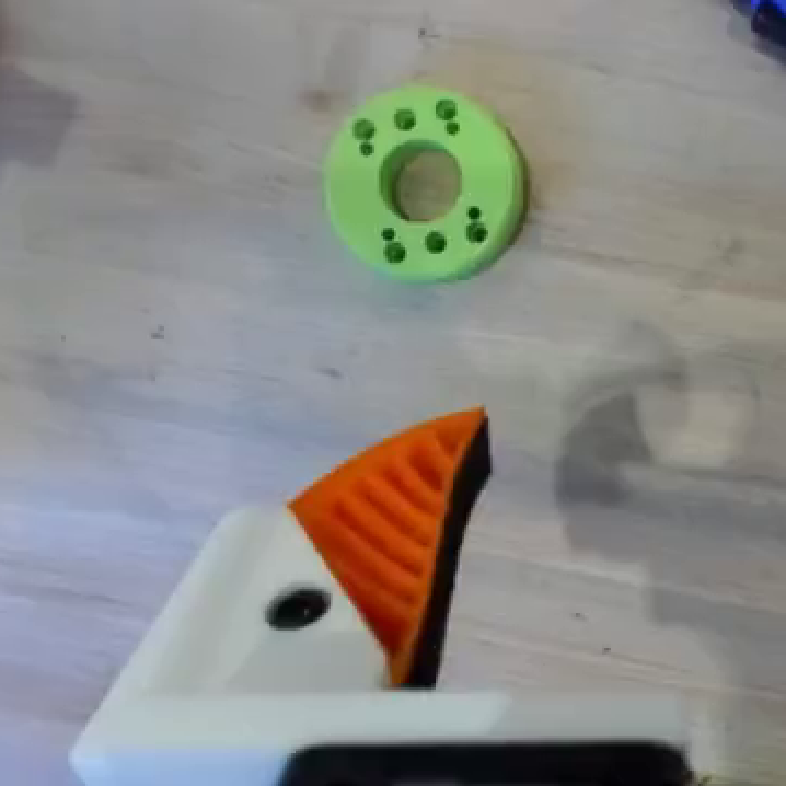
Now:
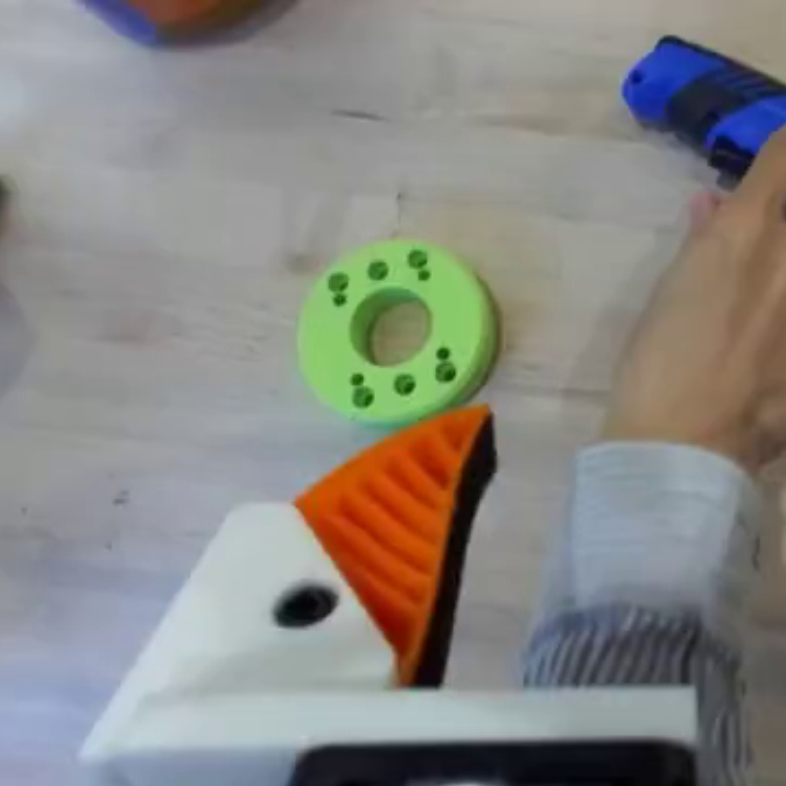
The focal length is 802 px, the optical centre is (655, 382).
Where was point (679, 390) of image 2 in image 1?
moved
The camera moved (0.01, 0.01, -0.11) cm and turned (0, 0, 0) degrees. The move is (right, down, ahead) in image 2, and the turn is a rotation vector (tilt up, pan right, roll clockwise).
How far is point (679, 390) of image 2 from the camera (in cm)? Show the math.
In image 1: it moved, so can't triangulate
Depth by eye ≈ 28.4 cm
